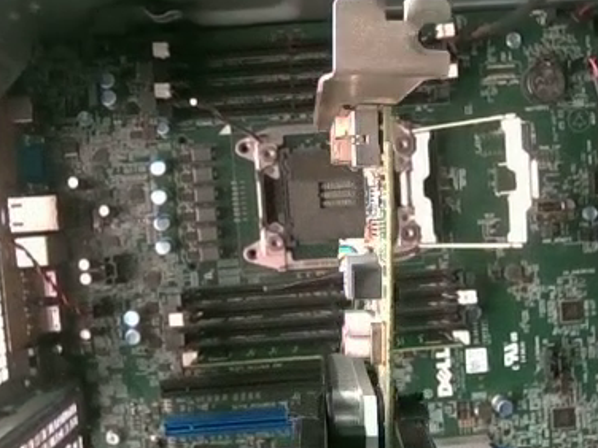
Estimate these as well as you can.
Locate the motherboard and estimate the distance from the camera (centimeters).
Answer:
[517, 316], 33.2 cm
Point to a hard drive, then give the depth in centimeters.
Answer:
No hard drive in view, so I can't say.
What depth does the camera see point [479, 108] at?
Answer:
32.9 cm
